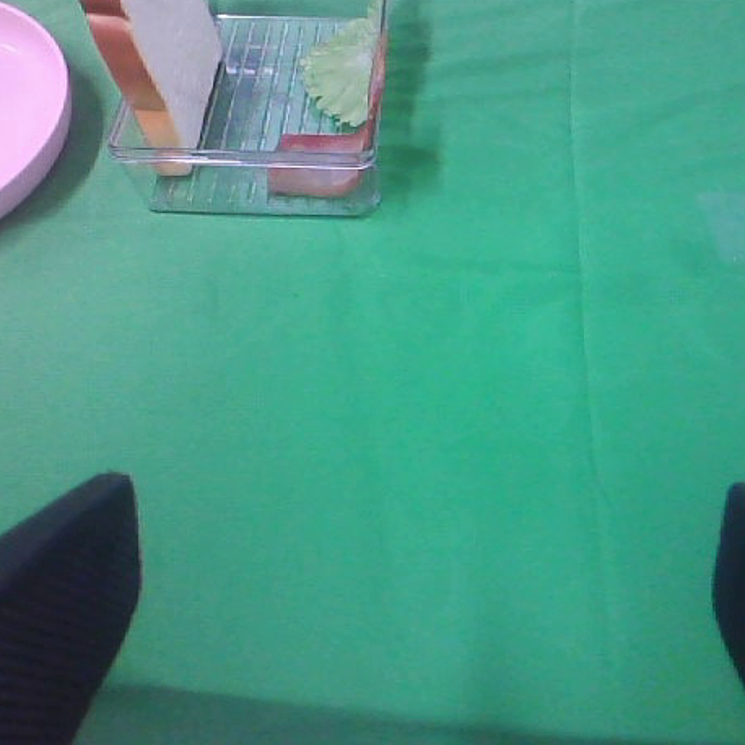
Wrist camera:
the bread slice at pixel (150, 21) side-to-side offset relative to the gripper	Left 5.2 in.
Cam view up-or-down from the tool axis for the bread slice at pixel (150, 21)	Up.
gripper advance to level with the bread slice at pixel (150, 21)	12.8 in.
